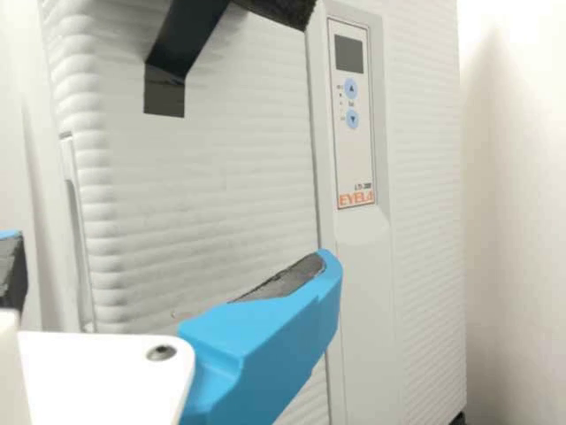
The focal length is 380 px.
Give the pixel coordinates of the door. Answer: column 213, row 186
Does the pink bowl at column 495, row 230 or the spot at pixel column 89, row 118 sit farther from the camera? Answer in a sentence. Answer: I can't see the pink bowl here.
